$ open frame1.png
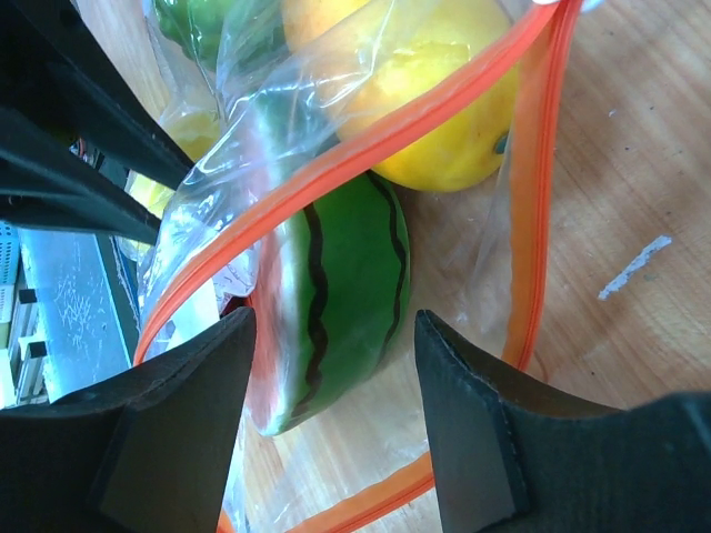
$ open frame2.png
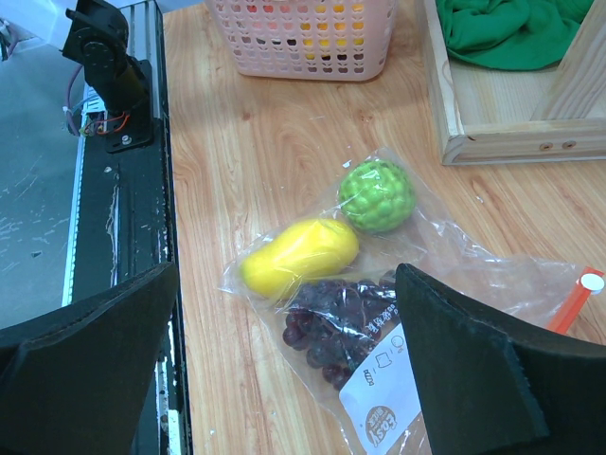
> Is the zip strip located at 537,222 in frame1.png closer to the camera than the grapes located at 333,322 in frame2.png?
Yes.
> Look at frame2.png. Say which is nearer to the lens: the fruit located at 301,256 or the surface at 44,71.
fruit located at 301,256
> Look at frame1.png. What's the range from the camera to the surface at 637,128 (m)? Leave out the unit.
0.128
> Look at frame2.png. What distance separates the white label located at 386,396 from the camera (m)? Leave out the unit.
0.262
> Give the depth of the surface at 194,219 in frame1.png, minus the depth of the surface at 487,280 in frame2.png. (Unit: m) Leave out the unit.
-0.228
